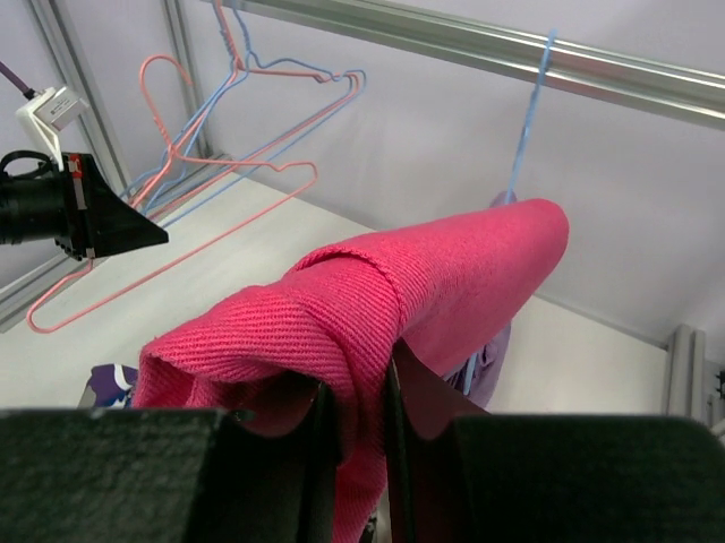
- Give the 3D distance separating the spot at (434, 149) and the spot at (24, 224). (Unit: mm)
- 621 millimeters.
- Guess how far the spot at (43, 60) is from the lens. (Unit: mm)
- 676 millimeters.
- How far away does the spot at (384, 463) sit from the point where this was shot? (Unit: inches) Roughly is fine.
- 4 inches.
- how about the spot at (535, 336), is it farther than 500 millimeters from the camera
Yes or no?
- Yes.
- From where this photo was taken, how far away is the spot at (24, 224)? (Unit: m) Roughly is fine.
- 0.38 meters.
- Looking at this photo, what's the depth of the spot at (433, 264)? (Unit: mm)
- 134 millimeters.
